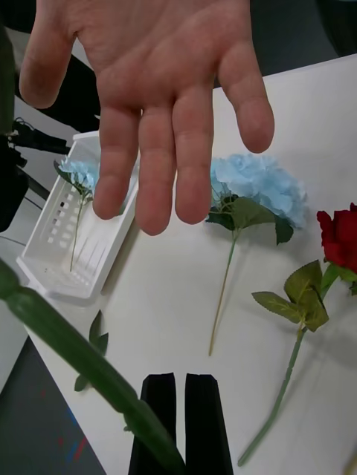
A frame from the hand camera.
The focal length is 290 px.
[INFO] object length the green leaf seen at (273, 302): 2.2in
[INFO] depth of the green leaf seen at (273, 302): 12.4in
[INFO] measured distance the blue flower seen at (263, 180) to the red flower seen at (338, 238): 4.5in
